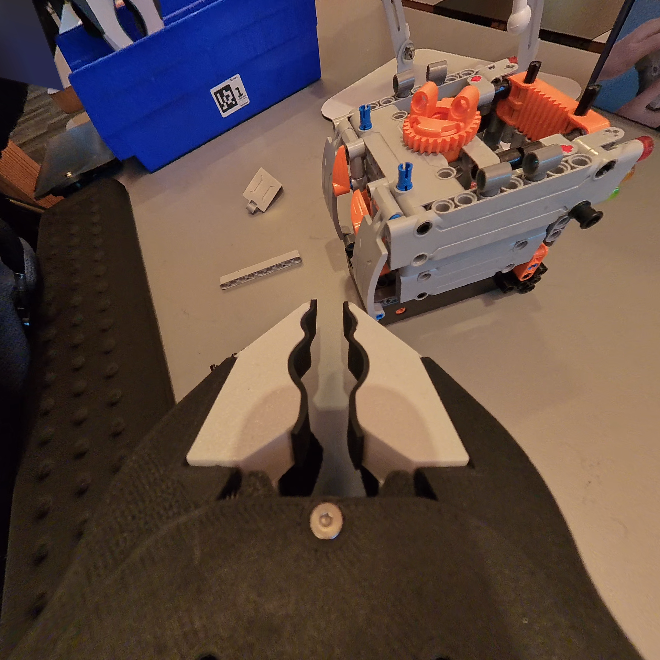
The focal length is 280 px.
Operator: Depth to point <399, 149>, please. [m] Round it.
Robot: 0.12
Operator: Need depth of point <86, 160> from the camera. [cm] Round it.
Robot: 36
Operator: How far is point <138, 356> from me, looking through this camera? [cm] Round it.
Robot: 20
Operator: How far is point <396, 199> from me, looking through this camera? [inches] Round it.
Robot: 4
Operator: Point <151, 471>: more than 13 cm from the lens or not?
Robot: No.
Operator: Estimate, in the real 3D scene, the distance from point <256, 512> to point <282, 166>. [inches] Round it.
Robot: 13
